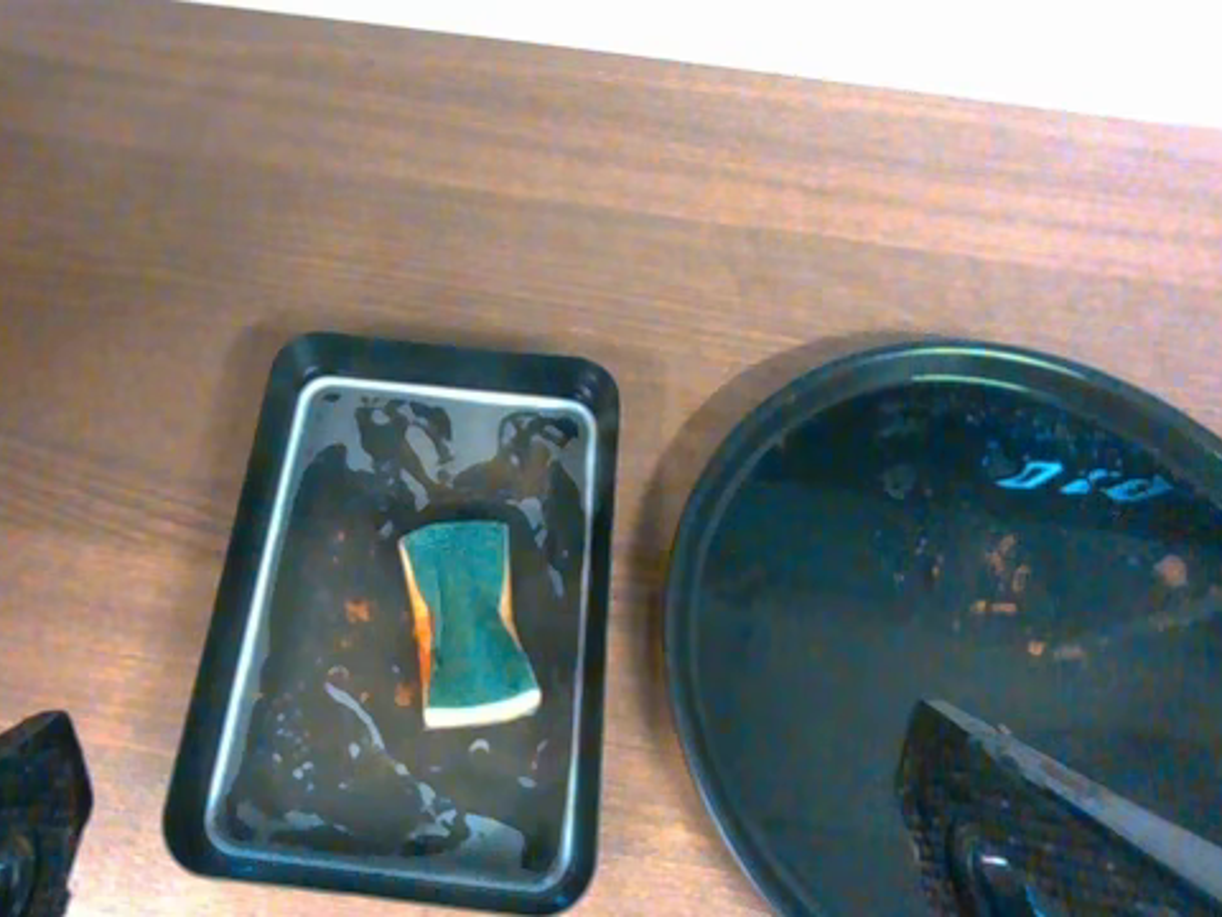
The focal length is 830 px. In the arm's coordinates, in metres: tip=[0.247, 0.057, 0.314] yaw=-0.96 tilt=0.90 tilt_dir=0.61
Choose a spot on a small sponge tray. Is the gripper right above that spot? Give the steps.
Small sponge tray: at (497, 854)
Where the gripper would land: (489, 829)
Error right in the image ≈ 0.004 m
Error up in the image ≈ -0.011 m
Image right, in the arm's axes = (cos(yaw), sin(yaw)) = (cos(-0.96), sin(-0.96)) = (0.574, -0.819)
Image up, in the arm's axes = (-sin(yaw), cos(yaw)) = (0.819, 0.574)
Move = error right · image right + error up · image up = 0.004 · (0.574, -0.819) + (-0.011) · (0.819, 0.574) = (-0.007, -0.010) m
Target = tip + move = (0.247, 0.057) + (-0.007, -0.010) = (0.240, 0.047) m
Length of the move = √((-0.007)² + (-0.010)²) = 0.012 m
Lined up (within 0.02 m)? 0.012 < 0.02, so yes
